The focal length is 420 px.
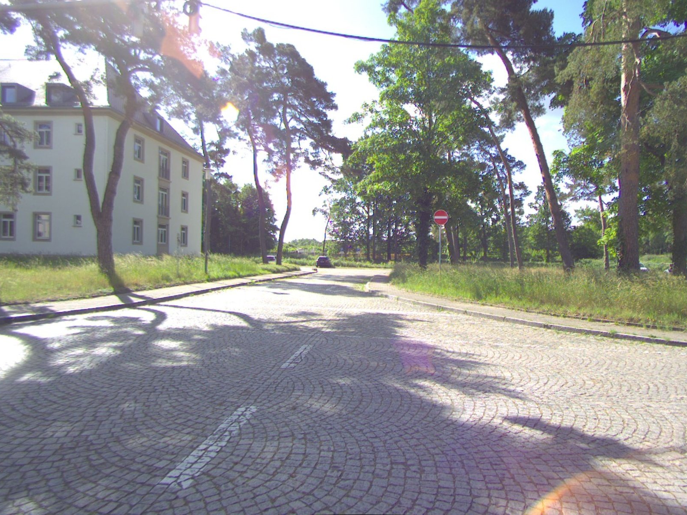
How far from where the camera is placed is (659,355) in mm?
6660

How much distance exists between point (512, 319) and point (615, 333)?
2.39m

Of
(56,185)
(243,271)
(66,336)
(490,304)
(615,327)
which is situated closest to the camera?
(66,336)

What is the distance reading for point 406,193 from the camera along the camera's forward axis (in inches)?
872

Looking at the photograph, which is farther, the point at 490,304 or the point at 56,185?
the point at 56,185

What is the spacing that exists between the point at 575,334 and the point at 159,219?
133ft

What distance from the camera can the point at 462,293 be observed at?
14.7m

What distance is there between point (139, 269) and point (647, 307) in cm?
1745

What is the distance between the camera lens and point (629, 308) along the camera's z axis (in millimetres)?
10325

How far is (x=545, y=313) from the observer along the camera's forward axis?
10964 millimetres

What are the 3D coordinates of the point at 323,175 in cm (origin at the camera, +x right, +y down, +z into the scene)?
(-180, -745, 4015)

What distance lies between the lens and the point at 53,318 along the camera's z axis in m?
9.48

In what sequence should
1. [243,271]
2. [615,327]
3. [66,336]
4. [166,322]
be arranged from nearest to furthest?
[66,336]
[166,322]
[615,327]
[243,271]

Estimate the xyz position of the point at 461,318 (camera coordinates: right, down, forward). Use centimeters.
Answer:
(297, 147, 1050)

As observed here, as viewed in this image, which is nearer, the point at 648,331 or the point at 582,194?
the point at 648,331

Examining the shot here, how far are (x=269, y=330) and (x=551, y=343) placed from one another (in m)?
5.24

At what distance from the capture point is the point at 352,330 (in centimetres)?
832

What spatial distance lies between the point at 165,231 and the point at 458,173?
32.7 m

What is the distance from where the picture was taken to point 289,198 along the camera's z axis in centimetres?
3890

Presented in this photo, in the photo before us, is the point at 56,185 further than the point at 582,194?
No

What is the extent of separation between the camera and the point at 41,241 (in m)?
34.7

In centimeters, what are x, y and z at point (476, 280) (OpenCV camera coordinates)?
(475, 80, 1484)

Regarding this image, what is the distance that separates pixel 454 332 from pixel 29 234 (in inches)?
1496
